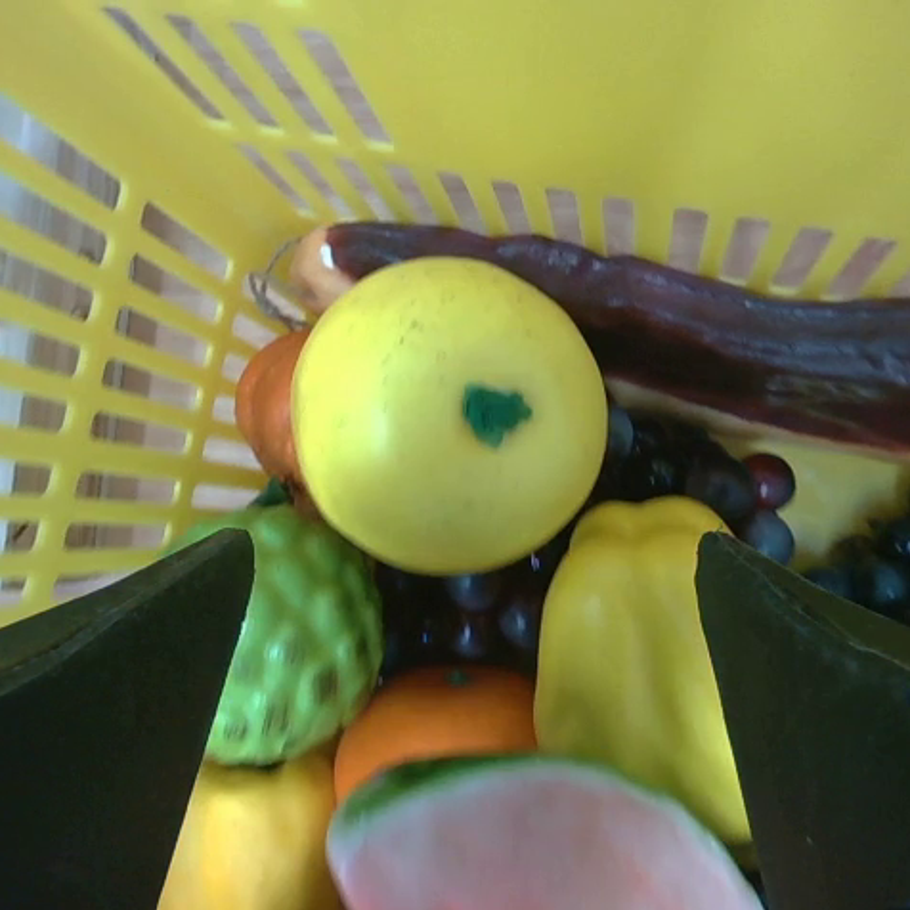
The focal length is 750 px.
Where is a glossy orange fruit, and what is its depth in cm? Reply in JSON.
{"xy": [434, 712], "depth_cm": 22.4}
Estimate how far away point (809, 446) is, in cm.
25.6
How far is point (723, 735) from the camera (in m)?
0.178
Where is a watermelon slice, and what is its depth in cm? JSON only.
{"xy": [484, 836], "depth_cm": 14.1}
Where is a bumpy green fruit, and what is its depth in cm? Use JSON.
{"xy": [306, 658], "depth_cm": 20.2}
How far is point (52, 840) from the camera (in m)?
0.085
